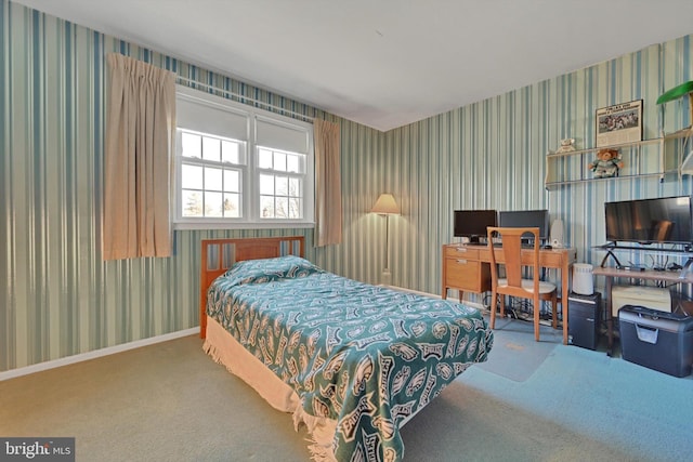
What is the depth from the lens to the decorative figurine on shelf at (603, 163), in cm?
278.3
